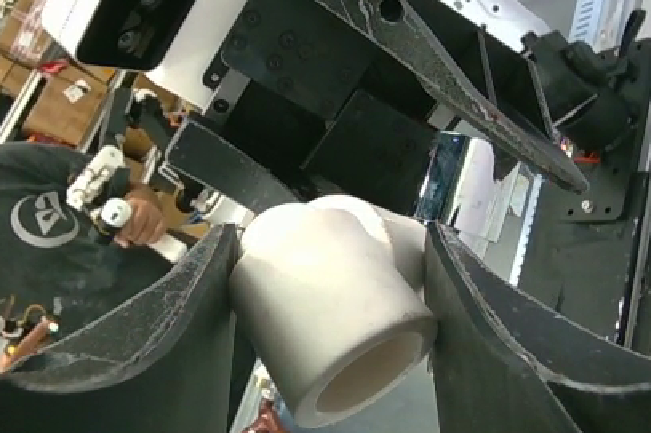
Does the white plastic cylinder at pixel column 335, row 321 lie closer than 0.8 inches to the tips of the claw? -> no
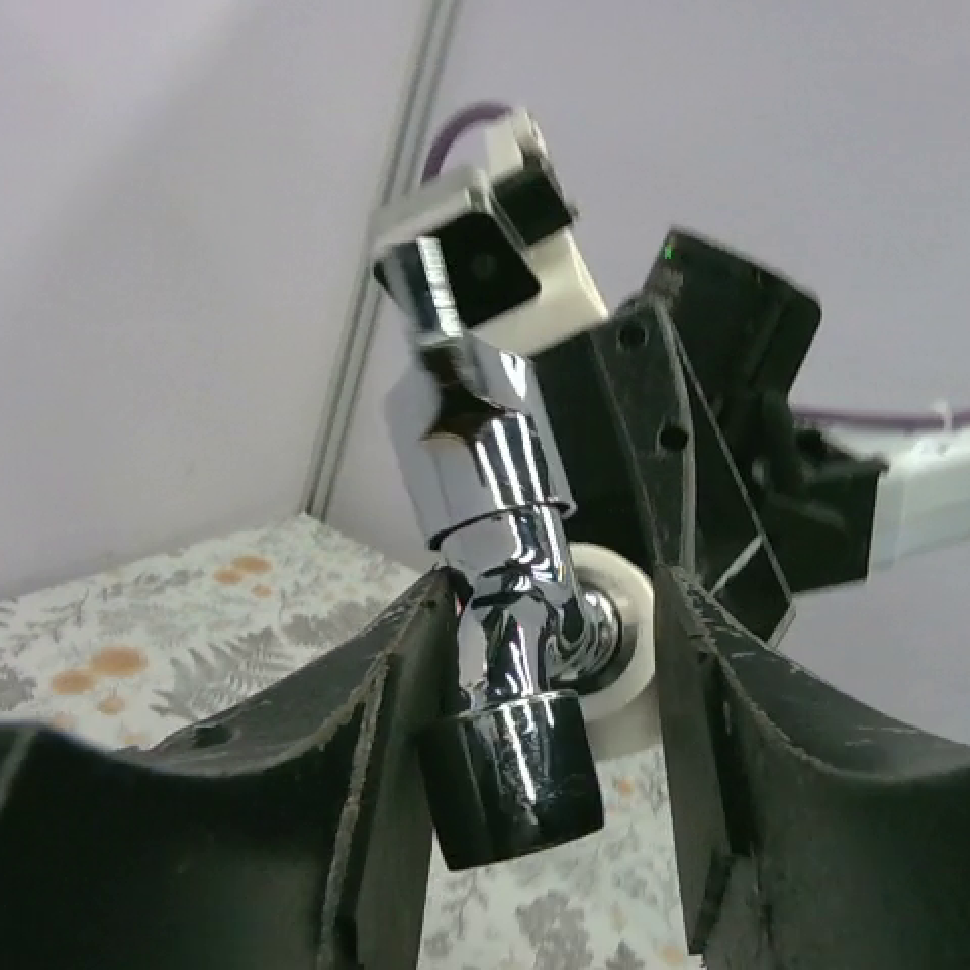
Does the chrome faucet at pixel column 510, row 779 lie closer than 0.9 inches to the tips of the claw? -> no
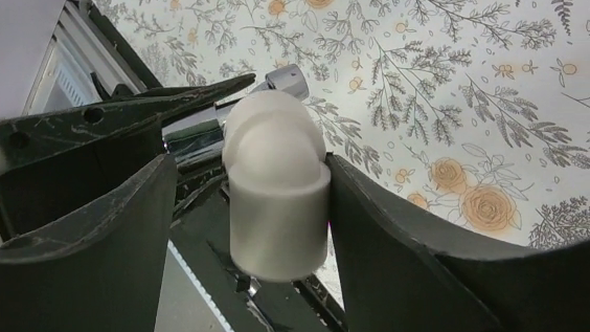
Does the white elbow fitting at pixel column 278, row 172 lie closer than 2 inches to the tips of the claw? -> yes
